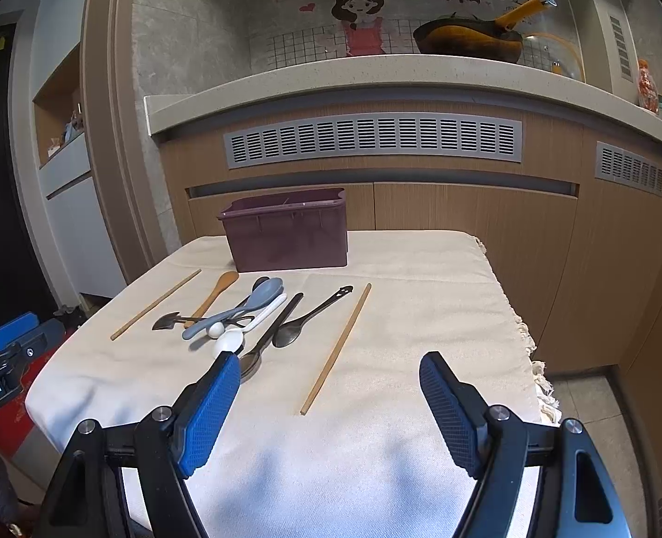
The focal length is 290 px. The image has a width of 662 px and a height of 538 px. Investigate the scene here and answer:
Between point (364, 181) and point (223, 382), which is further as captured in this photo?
point (364, 181)

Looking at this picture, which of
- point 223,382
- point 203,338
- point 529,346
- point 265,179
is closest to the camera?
point 223,382

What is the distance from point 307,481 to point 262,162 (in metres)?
0.540

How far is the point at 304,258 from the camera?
1.396 ft

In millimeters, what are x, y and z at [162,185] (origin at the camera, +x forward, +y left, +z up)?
(597, 412, 209)

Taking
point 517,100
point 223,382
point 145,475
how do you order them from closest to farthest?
point 145,475 → point 223,382 → point 517,100

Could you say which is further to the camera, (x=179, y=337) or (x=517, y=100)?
(x=517, y=100)

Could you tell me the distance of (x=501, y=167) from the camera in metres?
0.436

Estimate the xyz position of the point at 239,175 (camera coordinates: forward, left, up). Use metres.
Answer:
(0.564, 0.193, 0.199)

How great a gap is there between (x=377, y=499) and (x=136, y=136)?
2.375 ft

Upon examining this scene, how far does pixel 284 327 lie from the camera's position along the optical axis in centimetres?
30.8

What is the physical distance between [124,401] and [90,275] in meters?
1.499

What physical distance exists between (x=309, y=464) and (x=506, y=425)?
0.512 feet

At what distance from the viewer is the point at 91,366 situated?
0.252 m

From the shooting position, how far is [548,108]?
0.352 m

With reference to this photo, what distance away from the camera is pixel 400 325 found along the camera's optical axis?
29.6 cm

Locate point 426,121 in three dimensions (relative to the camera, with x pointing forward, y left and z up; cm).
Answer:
(43.5, -16.7, 25.9)

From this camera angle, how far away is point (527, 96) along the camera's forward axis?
0.352 metres

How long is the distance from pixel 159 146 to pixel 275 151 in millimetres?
320

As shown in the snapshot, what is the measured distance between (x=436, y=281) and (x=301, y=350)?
202 mm

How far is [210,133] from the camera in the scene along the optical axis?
0.531m

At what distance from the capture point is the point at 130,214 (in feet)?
1.722
